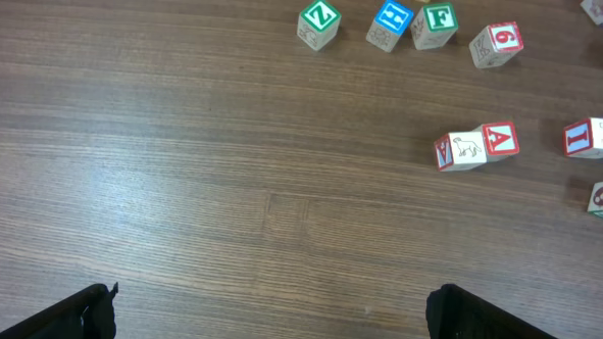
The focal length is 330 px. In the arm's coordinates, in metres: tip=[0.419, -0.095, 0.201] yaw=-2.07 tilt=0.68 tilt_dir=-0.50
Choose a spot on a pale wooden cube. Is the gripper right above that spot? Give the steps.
Pale wooden cube: pixel (497, 44)
Spot straight below the gripper: (275, 273)
Gap right in the picture ~ 0.208 m
Gap up in the picture ~ 0.211 m
Picture right, in the arm's axes = (cos(yaw), sin(yaw)) = (cos(-2.07), sin(-2.07)) = (-0.479, -0.878)
Picture up, in the arm's axes = (-sin(yaw), cos(yaw)) = (0.878, -0.479)
Move = gap right * picture right + gap up * picture up = 0.208 * (-0.479, -0.878) + 0.211 * (0.878, -0.479) = (0.086, -0.284) m
New position = tip + move = (0.419, -0.095) + (0.086, -0.284) = (0.505, -0.379) m
Distance to move = sqrt(0.086**2 + (-0.284)**2) = 0.297 m
Lined up (within 0.02 m)? 0.297 >= 0.02, so no
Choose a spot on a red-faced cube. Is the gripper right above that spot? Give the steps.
Red-faced cube: pixel (584, 133)
Spot straight below the gripper: (275, 273)
Gap right in the picture ~ 0.281 m
Gap up in the picture ~ 0.126 m
Picture right, in the arm's axes = (cos(yaw), sin(yaw)) = (cos(-2.07), sin(-2.07)) = (-0.479, -0.878)
Picture up, in the arm's axes = (-sin(yaw), cos(yaw)) = (0.878, -0.479)
Move = gap right * picture right + gap up * picture up = 0.281 * (-0.479, -0.878) + 0.126 * (0.878, -0.479) = (-0.024, -0.307) m
New position = tip + move = (0.419, -0.095) + (-0.024, -0.307) = (0.395, -0.402) m
Distance to move = sqrt((-0.024)**2 + (-0.307)**2) = 0.308 m
Lined up (within 0.02 m)? 0.308 >= 0.02, so no
